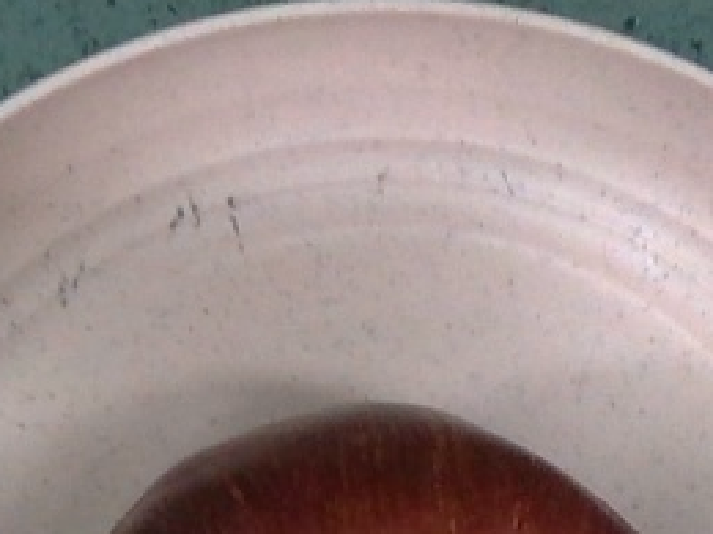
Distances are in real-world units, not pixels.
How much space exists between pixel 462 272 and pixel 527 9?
0.064m

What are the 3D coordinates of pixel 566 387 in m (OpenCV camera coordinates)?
(0.037, 0.022, 0.195)

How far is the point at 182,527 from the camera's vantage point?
0.111 metres

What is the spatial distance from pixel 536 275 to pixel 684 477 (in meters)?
0.045

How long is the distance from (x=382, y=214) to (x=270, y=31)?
0.124ft

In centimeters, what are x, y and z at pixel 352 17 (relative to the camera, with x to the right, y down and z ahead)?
(-0.1, -4.2, 18.8)

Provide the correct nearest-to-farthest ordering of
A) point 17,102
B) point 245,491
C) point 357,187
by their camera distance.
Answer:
point 245,491, point 17,102, point 357,187

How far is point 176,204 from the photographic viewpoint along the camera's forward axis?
0.190 m

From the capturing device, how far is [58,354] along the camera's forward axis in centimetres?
18.2

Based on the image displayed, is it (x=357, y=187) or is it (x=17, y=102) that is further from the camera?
(x=357, y=187)

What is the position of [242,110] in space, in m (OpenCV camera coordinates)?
(-0.019, -0.026, 0.190)

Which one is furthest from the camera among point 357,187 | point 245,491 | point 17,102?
point 357,187

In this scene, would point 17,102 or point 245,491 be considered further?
point 17,102

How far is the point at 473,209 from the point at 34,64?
8.7 cm

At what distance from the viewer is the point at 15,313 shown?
180 millimetres

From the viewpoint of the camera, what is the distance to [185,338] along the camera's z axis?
187mm

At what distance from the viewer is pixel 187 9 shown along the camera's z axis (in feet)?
0.717

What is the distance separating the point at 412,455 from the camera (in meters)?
0.115

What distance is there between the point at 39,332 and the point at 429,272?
0.226 feet

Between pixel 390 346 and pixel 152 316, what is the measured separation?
0.042 metres

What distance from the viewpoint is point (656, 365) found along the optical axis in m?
0.198

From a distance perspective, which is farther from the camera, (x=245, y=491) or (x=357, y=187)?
(x=357, y=187)

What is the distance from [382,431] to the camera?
0.119 m
